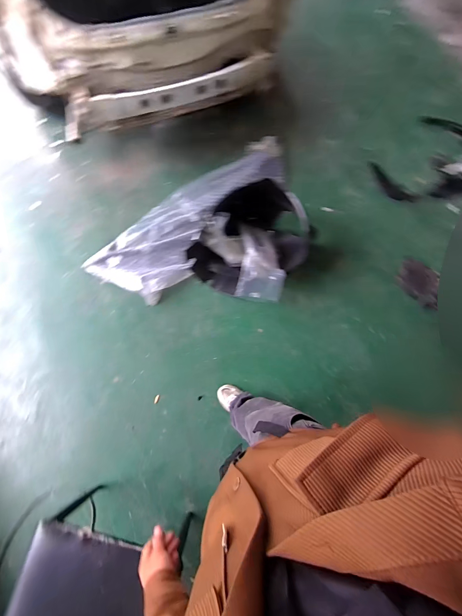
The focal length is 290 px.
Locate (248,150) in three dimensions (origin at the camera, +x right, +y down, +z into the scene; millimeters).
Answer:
(108, -978, 1821)

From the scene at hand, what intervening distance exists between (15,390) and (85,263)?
73.9 cm

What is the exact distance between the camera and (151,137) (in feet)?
6.243

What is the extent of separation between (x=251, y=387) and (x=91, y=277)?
1061mm

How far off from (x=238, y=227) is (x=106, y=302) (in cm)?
82.1

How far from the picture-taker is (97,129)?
174.3 cm

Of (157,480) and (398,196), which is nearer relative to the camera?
(157,480)

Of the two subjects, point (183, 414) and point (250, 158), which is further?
point (250, 158)

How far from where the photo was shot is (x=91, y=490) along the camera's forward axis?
131.1 cm

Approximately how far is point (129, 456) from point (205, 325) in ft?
2.339

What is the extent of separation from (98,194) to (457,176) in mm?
2194

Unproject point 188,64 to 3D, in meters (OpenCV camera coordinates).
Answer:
(-0.207, -1.191, 1.435)

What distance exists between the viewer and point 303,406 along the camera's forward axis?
145.4cm

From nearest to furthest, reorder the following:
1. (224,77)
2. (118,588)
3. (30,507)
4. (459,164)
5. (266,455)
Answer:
1. (266,455)
2. (118,588)
3. (30,507)
4. (224,77)
5. (459,164)

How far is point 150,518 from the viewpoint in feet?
4.268

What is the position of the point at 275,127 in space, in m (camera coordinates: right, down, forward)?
(0.292, -1.196, 1.953)

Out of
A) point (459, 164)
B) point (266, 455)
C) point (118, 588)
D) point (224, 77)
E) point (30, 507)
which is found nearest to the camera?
point (266, 455)

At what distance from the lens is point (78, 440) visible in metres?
1.405

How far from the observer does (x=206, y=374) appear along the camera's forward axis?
147.7cm

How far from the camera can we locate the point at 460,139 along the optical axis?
1.842 metres

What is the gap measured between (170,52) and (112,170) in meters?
0.766

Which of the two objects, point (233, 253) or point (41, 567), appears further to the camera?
point (233, 253)

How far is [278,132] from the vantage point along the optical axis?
6.411ft
